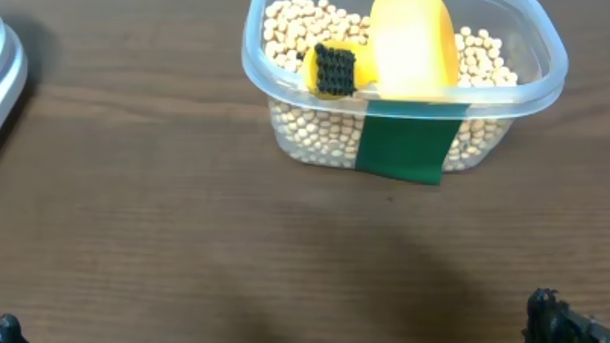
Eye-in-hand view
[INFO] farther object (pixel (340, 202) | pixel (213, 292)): pixel (340, 202)
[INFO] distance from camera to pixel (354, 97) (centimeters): 22.7
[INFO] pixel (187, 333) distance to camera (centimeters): 21.9
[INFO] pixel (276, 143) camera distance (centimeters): 30.3
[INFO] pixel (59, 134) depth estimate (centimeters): 29.6
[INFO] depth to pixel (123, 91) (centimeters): 32.6
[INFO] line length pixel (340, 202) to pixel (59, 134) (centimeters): 17.9
